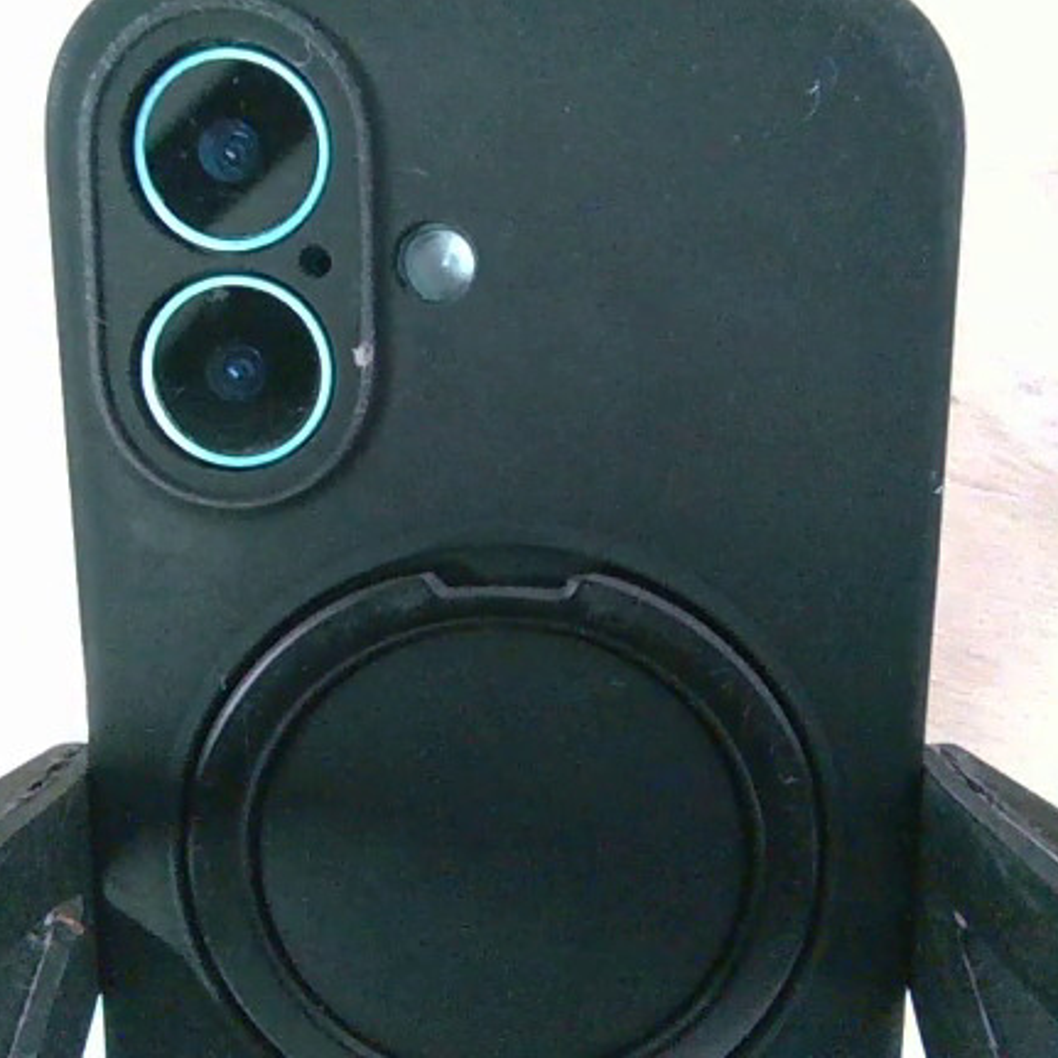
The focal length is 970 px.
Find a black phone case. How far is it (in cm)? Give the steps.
Pixel: (676, 401)
Endpoints: (74, 505), (938, 505)
Size in pixels = 938 - 74 = 864 px
Real size ≈ 7.1 cm
Distance from the camera = focal length × real size / size in pixels = 970 × 7.1 / 864 = 8.0 cm
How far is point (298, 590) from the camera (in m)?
0.078
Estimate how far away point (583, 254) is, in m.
0.075
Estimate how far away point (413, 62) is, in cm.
7.4
